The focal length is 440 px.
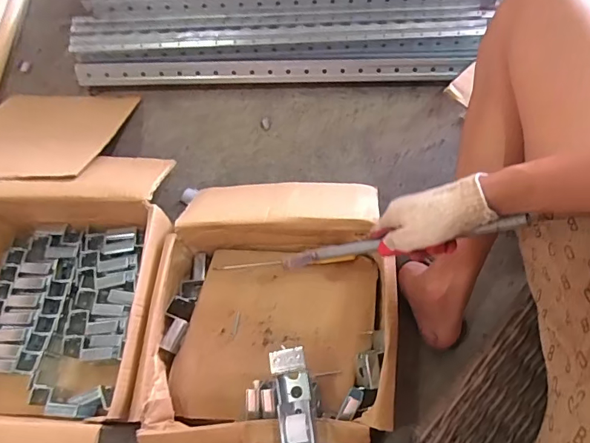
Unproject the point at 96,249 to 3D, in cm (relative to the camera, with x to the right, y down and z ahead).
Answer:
(-32.6, 5.2, 79.9)

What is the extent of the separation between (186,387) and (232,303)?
0.138 metres

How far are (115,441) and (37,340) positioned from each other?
0.658ft

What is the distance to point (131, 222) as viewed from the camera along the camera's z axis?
810mm

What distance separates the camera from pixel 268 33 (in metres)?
0.937

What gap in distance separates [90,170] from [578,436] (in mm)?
791

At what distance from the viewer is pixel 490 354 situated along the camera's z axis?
0.482m

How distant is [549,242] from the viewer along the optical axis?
454mm

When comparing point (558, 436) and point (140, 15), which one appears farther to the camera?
point (140, 15)

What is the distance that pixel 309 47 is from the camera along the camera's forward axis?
36.31 inches

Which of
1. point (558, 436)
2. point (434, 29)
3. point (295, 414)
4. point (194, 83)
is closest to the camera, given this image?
point (558, 436)

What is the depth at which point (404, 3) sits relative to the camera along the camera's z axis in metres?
0.907

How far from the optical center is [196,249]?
75.6 centimetres

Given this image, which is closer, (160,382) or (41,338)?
(160,382)

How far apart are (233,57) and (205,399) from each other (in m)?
0.657

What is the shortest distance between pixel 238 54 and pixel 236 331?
0.564 metres

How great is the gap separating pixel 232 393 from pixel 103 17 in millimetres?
821

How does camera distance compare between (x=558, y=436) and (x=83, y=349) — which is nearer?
(x=558, y=436)

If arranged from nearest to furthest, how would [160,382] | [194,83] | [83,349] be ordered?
[160,382], [83,349], [194,83]

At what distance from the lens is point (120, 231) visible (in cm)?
81.4

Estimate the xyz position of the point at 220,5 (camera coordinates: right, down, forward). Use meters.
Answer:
(-0.141, -0.431, 0.968)

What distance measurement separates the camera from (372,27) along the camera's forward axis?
2.957 ft

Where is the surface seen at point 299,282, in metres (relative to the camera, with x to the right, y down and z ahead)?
(0.010, 0.099, 0.707)
